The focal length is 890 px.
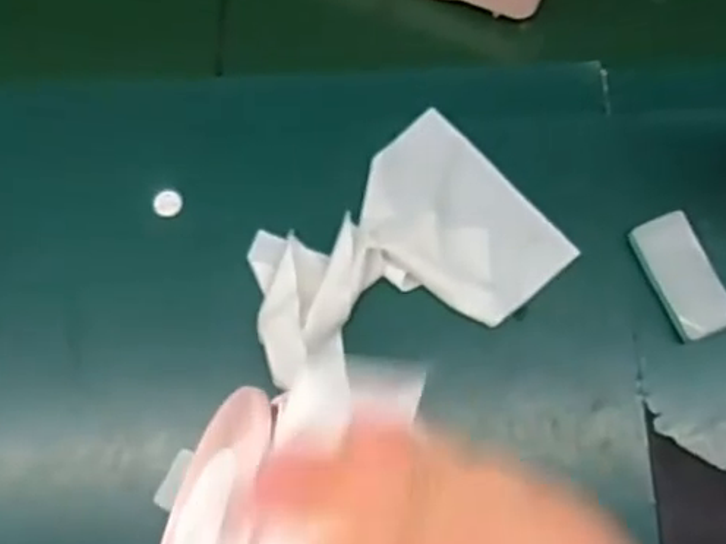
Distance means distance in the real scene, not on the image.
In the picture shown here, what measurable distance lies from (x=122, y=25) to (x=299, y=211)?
210 millimetres

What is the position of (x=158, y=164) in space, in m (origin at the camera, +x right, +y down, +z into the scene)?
(-0.153, -0.081, 0.674)

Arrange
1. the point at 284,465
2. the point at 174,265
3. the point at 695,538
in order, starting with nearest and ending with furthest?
the point at 284,465 → the point at 695,538 → the point at 174,265

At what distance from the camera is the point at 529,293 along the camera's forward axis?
0.637 metres

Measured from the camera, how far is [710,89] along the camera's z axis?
26.08 inches

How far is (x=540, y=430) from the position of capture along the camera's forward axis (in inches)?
24.30

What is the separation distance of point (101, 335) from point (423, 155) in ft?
0.873

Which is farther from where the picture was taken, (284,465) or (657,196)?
(657,196)

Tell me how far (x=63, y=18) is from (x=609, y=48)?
430mm

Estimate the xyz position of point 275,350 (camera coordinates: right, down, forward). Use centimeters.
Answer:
(-5.9, 5.3, 61.2)

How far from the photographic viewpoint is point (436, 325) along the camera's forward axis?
63.5cm

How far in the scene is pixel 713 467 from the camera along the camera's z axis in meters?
0.603

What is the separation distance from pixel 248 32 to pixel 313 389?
489mm

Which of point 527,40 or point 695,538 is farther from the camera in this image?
point 527,40

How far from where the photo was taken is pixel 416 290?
25.23 inches

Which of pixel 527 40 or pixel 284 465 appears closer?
pixel 284 465

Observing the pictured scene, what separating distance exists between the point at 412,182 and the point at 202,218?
15.8cm

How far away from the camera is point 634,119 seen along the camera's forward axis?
2.203 feet

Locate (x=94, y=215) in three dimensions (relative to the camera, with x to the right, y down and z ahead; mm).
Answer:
(-197, -42, 659)

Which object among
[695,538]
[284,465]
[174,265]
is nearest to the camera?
[284,465]

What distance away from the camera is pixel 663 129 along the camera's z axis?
66.6cm

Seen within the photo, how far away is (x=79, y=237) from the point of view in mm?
656

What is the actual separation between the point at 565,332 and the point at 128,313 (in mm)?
315
